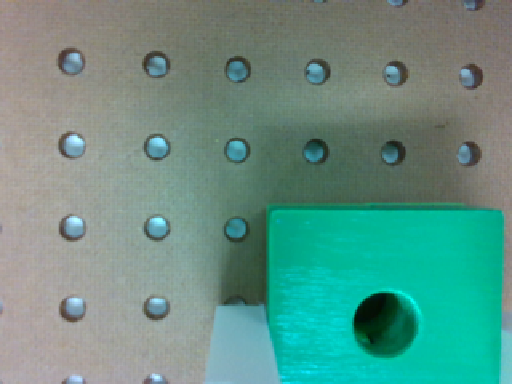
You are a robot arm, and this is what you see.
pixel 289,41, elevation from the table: 0 millimeters
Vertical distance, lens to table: 156 millimeters
